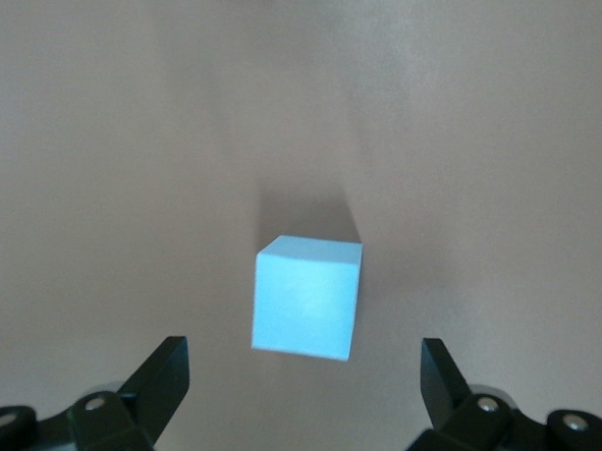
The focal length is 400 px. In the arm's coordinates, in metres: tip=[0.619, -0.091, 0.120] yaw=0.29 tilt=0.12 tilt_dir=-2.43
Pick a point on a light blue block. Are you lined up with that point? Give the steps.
Light blue block: at (307, 277)
Going straight down, the gripper lands at: (324, 300)
Offset right in the image ≈ -0.010 m
Offset up in the image ≈ 0.015 m
Image right, in the arm's axes = (cos(yaw), sin(yaw)) = (cos(0.29), sin(0.29)) = (0.958, 0.286)
Image up, in the arm's axes = (-sin(yaw), cos(yaw)) = (-0.286, 0.958)
Move = offset right × image right + offset up × image up = -0.010 × (0.958, 0.286) + 0.015 × (-0.286, 0.958) = (-0.014, 0.012) m
Target = tip + move = (0.619, -0.091) + (-0.014, 0.012) = (0.605, -0.079) m
Length of the move = √((-0.014)² + 0.012²) = 0.018 m
Lined up (within 0.02 m)? 0.018 < 0.02, so yes
